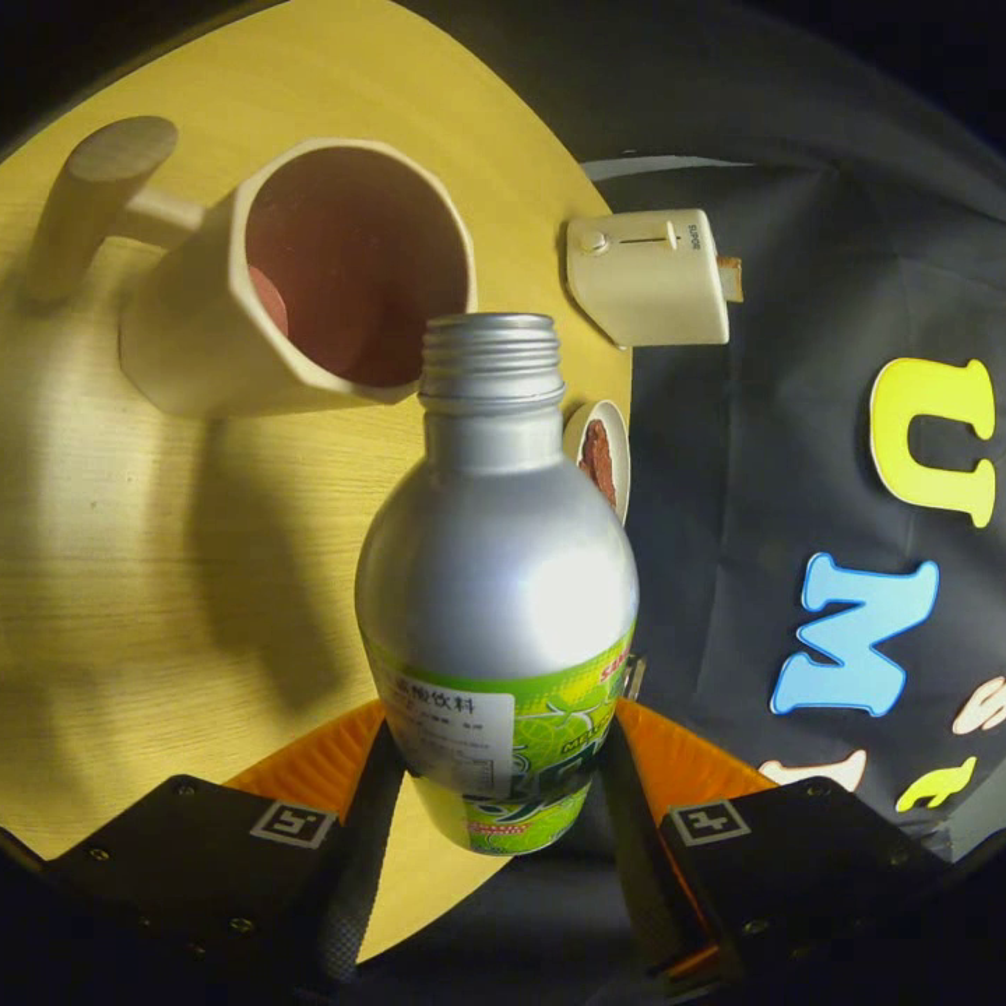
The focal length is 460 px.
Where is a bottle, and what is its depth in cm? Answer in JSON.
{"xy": [496, 573], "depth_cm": 7.8}
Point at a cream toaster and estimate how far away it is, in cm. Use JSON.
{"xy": [650, 277], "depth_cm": 41.5}
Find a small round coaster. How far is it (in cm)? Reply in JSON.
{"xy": [602, 454], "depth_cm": 58.8}
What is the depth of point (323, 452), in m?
0.254
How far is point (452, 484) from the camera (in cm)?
8.3
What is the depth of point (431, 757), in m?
0.100
